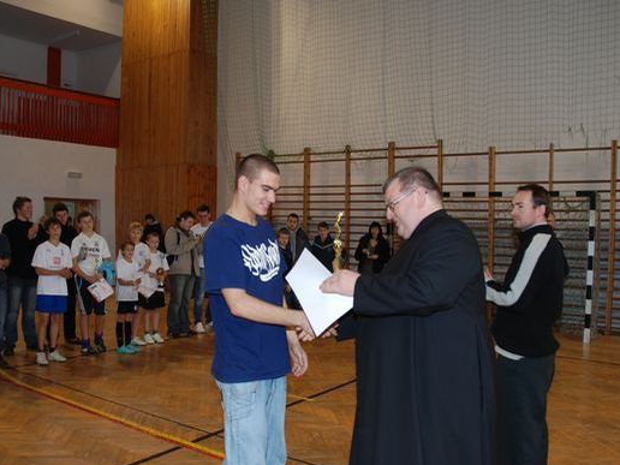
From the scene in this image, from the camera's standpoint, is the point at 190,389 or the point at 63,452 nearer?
the point at 63,452

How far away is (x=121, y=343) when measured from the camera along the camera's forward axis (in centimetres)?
688

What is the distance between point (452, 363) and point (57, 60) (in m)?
18.0

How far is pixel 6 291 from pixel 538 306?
5596mm

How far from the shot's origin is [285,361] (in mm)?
2409

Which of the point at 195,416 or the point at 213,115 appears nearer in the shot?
the point at 195,416

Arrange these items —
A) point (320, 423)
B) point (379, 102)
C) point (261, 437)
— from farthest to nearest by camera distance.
point (379, 102) > point (320, 423) > point (261, 437)

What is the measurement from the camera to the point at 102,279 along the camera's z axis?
6.46m

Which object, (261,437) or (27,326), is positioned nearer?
(261,437)

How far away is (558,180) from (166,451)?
7.79 m

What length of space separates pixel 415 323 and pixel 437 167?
8.60 m

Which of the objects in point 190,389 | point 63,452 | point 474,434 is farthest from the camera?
point 190,389

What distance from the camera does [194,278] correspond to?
26.2 ft

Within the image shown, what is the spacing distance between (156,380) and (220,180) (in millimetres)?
7865

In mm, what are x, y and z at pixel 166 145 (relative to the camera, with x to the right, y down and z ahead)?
(-3209, -1930, 12555)

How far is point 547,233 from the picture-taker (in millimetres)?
3023

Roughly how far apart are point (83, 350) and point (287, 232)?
3.73 metres

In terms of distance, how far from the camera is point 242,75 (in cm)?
1282

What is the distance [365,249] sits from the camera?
32.5 feet

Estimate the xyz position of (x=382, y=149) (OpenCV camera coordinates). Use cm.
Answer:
(134, -153, 1056)

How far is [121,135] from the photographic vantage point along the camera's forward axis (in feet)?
44.1

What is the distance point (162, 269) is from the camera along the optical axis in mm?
7268

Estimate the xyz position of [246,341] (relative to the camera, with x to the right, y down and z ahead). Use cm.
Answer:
(-26, 45, 230)
